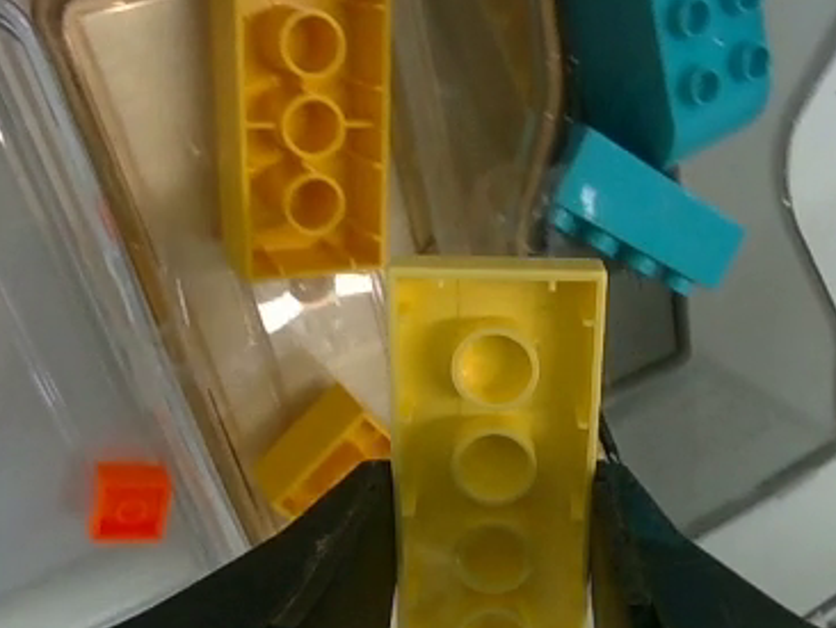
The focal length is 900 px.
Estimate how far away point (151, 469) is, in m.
0.212
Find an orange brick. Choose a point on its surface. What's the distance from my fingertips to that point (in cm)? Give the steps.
Where the fingertips would meet: at (489, 480), depth ~ 14.9 cm
Orange brick: at (135, 489), depth ~ 20.5 cm
Forward = object depth - fingertip depth = 20.5 - 14.9 = 5.6 cm
Right of the fingertips ~ -8.4 cm
Down from the fingertips ~ 0.9 cm
Total distance = sqrt(forward**2 + right**2 + down**2) = sqrt(5.6**2 + (-8.4)**2 + 0.9**2) = 10.1 cm
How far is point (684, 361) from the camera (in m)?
0.294
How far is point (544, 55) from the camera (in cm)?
15.8
